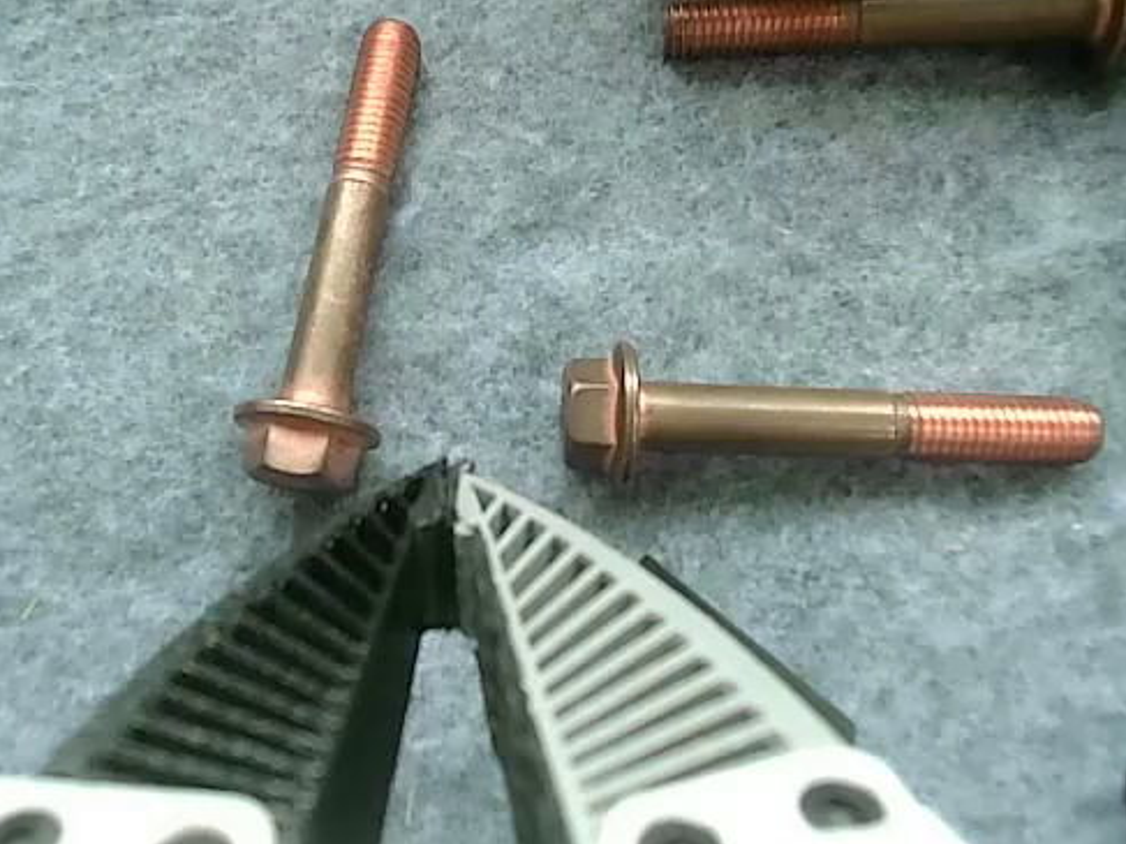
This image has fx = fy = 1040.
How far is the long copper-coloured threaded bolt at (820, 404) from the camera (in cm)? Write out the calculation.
True size ≈ 6.6 cm
Opposite edges: (562, 413), (1024, 397)
Size in the image = √((1024 − 562)² + (413 − 397)²) = 462 px
Depth = focal length × true size ÷ size in the image = 1040 × 6.6 ÷ 462 = 14.9 cm
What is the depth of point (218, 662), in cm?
9.1
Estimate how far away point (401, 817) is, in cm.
14.1
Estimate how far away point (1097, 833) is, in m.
0.137
